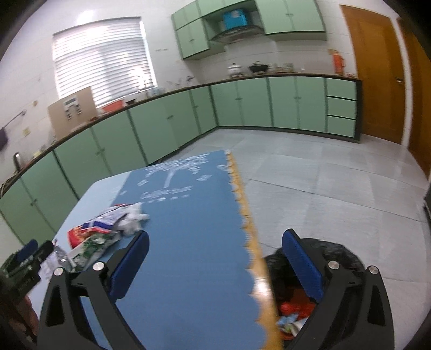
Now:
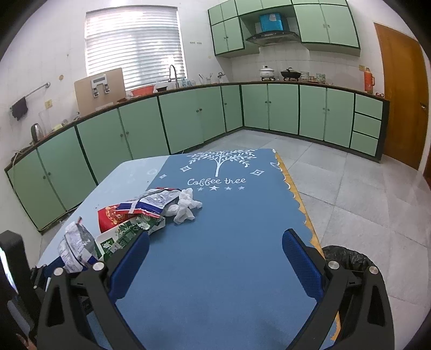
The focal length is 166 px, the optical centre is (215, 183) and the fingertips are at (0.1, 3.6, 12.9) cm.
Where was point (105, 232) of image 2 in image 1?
[74, 249]
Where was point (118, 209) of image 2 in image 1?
[82, 228]
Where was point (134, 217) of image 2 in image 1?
[93, 234]
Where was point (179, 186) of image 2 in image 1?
[134, 201]
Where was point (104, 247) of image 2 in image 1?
[74, 261]
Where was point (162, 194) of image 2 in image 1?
[116, 210]
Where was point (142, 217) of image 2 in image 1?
[98, 233]
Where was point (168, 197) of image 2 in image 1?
[119, 213]
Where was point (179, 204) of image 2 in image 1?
[127, 219]
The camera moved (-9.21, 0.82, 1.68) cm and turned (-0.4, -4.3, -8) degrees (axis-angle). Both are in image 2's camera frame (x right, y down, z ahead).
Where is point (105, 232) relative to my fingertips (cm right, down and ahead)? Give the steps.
Same point in image 1: (74, 249)
Lens distortion: too large to triangulate
Depth ≈ 21.5 cm
Right of the camera ≈ -17.7 cm
Down from the camera ≈ 7.9 cm
From the fingertips = (right, down, depth) - fingertips = (-17.7, 7.9, 21.5) - (0.1, 3.6, 12.9) = (-17.8, 4.3, 8.6) cm
Between the fingers? no
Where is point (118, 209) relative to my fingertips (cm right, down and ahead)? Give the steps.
Same point in image 1: (82, 228)
Lens distortion: too large to triangulate
Depth ≈ 24.5 cm
Right of the camera ≈ -16.4 cm
Down from the camera ≈ 4.4 cm
From the fingertips = (right, down, depth) - fingertips = (-16.4, 4.4, 24.5) - (0.1, 3.6, 12.9) = (-16.5, 0.8, 11.6) cm
Between the fingers? no
